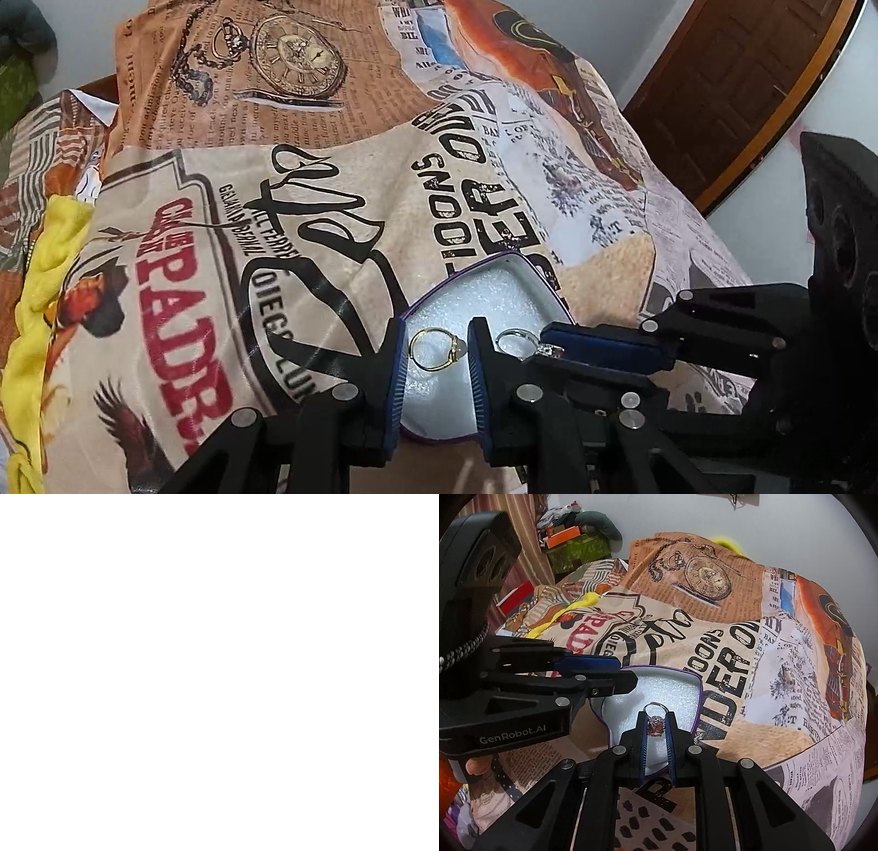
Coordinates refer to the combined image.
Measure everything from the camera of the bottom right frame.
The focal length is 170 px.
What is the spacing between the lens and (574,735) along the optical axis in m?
0.160

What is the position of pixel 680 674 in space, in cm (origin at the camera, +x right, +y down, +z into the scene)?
(2.4, 0.0, 14.9)

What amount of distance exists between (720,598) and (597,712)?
1.203 feet

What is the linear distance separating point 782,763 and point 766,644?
0.536ft

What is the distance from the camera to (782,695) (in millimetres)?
143

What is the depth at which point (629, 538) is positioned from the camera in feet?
3.630

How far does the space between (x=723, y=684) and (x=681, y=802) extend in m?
0.122

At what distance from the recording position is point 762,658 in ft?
0.600

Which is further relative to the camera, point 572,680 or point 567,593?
point 567,593

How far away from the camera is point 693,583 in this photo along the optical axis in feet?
1.150

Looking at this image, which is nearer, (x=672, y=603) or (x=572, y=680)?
(x=572, y=680)

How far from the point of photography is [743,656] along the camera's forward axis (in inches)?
7.38

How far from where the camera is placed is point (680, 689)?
0.148 metres

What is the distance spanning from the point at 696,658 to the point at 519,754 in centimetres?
23.9

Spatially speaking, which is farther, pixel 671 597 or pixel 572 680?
pixel 671 597

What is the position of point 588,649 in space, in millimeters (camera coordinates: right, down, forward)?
(-85, -35, 208)

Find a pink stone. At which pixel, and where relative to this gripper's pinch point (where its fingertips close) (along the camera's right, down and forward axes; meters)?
(656, 726), offset (0.001, 0.003, -0.003)

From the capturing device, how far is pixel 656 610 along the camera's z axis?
13.61 inches
